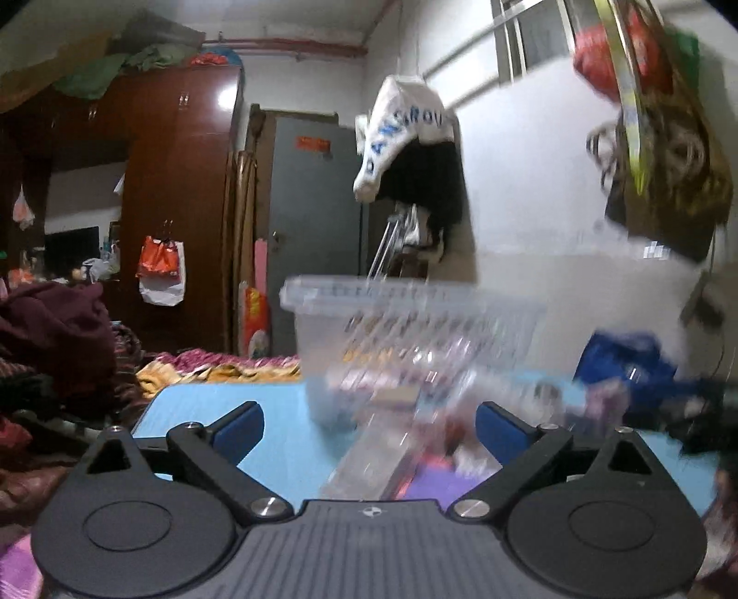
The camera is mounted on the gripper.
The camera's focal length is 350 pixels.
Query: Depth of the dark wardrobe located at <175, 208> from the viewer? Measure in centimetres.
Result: 195.6cm.
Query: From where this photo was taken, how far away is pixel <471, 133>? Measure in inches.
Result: 49.9in.
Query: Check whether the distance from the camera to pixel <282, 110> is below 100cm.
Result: Nope.
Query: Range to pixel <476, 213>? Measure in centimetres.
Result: 130.2cm.
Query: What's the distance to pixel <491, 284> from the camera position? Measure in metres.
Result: 1.250m.
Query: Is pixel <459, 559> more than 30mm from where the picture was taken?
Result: Yep.
